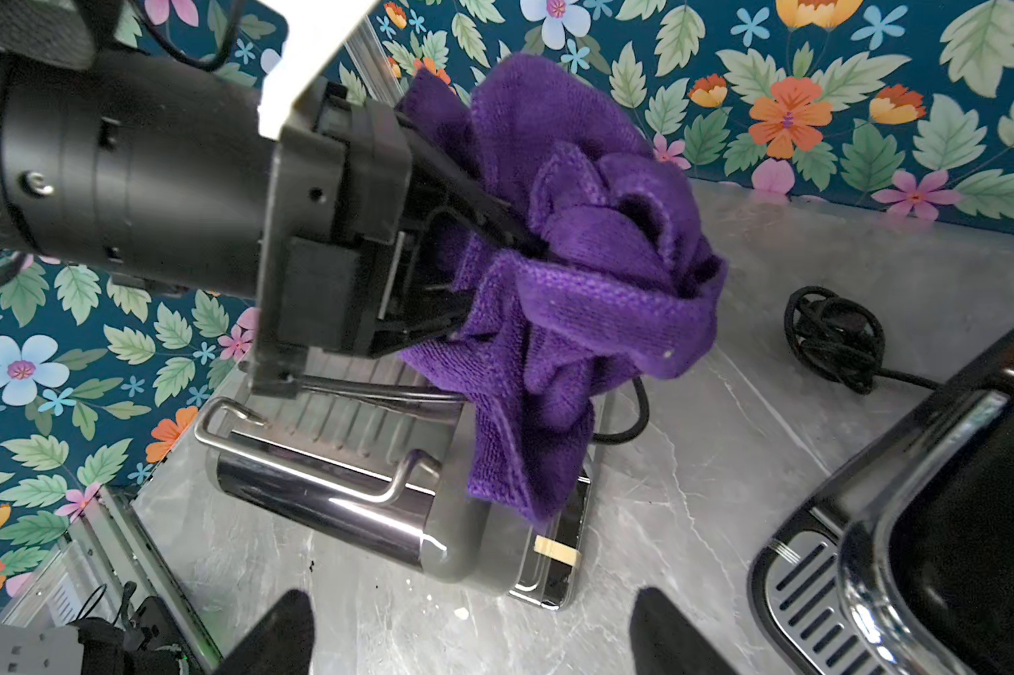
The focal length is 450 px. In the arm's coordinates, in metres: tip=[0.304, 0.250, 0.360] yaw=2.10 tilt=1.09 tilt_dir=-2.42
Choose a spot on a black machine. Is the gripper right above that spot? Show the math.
Black machine: at (981, 522)
Spot straight below the gripper: (613, 668)
Error right in the image ≈ 0.149 m
Error up in the image ≈ 0.032 m
Image right, in the arm's axes = (cos(yaw), sin(yaw)) = (cos(2.10), sin(2.10)) = (-0.505, 0.863)
Image up, in the arm's axes = (-sin(yaw), cos(yaw)) = (-0.863, -0.505)
Move = error right * image right + error up * image up = 0.149 * (-0.505, 0.863) + 0.032 * (-0.863, -0.505) = (-0.103, 0.112) m
Goal = tip + move = (0.304, 0.250) + (-0.103, 0.112) = (0.201, 0.362) m
Length of the move = sqrt((-0.103)^2 + 0.112^2) = 0.152 m
Lined up (within 0.02 m)? 0.152 >= 0.02, so no
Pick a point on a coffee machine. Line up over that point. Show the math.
Coffee machine: at (350, 495)
Spot straight below the gripper: (613, 668)
Error right in the image ≈ -0.082 m
Error up in the image ≈ 0.056 m
Image right, in the arm's axes = (cos(yaw), sin(yaw)) = (cos(2.10), sin(2.10)) = (-0.505, 0.863)
Image up, in the arm's axes = (-sin(yaw), cos(yaw)) = (-0.863, -0.505)
Move = error right * image right + error up * image up = -0.082 * (-0.505, 0.863) + 0.056 * (-0.863, -0.505) = (-0.007, -0.099) m
Goal = tip + move = (0.304, 0.250) + (-0.007, -0.099) = (0.297, 0.151) m
Length of the move = sqrt((-0.007)^2 + (-0.099)^2) = 0.099 m
Already lined up (within 0.02 m)? 0.099 >= 0.02, so no
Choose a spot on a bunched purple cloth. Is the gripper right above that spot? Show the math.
Bunched purple cloth: at (581, 269)
Spot straight below the gripper: (613, 668)
Error right in the image ≈ 0.036 m, ignoring height (the point only appears left of the landing spot because of the viewpoint)
Error up in the image ≈ 0.083 m
Image right, in the arm's axes = (cos(yaw), sin(yaw)) = (cos(2.10), sin(2.10)) = (-0.505, 0.863)
Image up, in the arm's axes = (-sin(yaw), cos(yaw)) = (-0.863, -0.505)
Move = error right * image right + error up * image up = 0.036 * (-0.505, 0.863) + 0.083 * (-0.863, -0.505) = (-0.090, -0.011) m
Goal = tip + move = (0.304, 0.250) + (-0.090, -0.011) = (0.214, 0.239) m
Length of the move = sqrt((-0.090)^2 + (-0.011)^2) = 0.091 m
Lined up (within 0.02 m)? 0.091 >= 0.02, so no
